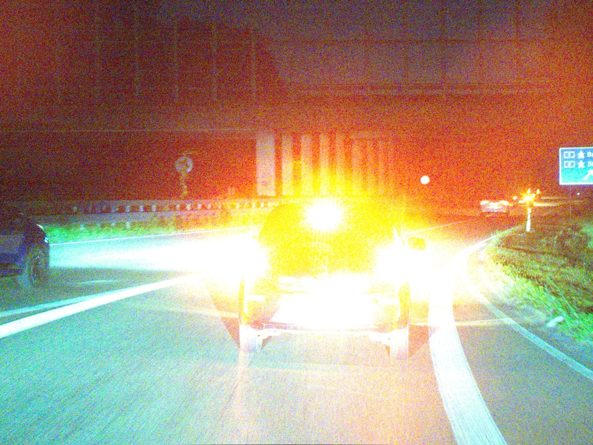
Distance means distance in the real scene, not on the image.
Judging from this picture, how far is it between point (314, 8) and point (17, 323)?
52.7m

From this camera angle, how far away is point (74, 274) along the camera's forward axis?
23.3m

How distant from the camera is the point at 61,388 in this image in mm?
10096

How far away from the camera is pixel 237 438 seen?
8.24m

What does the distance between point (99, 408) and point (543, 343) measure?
6.86 metres

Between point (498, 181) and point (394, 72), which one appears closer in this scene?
point (498, 181)

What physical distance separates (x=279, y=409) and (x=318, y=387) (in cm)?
131

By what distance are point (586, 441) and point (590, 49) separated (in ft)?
49.3

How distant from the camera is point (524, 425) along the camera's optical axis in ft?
30.2

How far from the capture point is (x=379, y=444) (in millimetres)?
8203

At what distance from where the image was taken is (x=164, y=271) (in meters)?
25.2

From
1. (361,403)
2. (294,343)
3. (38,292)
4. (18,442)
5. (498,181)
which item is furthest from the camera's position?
(498,181)

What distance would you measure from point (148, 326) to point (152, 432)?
678cm

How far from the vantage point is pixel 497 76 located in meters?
66.9

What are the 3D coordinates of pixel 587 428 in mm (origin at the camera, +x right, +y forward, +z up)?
(2096, 9164, -1473)

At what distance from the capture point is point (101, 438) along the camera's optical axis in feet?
26.5

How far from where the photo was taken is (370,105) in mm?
65779

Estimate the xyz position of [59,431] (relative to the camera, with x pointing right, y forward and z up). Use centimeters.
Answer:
(-154, 826, -135)

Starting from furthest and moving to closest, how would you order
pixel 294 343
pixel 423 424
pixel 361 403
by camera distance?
pixel 294 343
pixel 361 403
pixel 423 424

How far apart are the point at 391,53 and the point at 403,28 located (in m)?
1.44

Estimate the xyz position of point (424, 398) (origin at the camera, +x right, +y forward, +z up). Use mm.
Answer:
(1032, 10270, -1411)

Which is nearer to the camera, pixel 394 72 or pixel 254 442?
pixel 254 442

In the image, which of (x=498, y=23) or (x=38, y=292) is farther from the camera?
(x=498, y=23)
